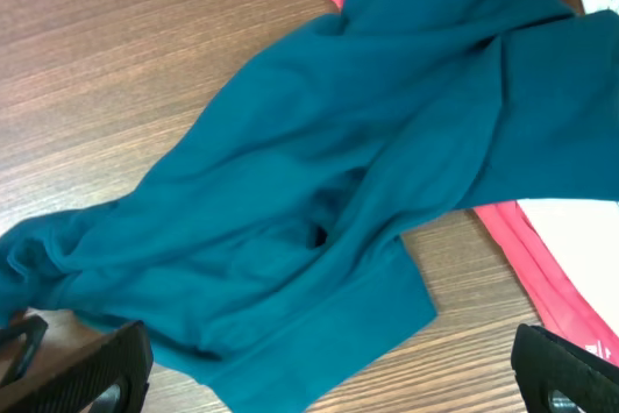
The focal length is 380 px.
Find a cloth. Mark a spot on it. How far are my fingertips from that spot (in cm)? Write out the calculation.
Where the fingertips would meet: pixel (338, 341), depth ≈ 9.5 cm
Cloth: pixel (434, 104), depth ≈ 32.2 cm
Forward = object depth - fingertip depth = 32.2 - 9.5 = 22.7 cm
Right of the fingertips ≈ 8.1 cm
Down from the fingertips ≈ -11.9 cm
Straight-line distance = √(forward² + right² + down²) = √(22.7² + 8.1² + (-11.9)²) = 26.9 cm
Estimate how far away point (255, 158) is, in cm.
31.9
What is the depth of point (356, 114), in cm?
33.7
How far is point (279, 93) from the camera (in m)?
0.33
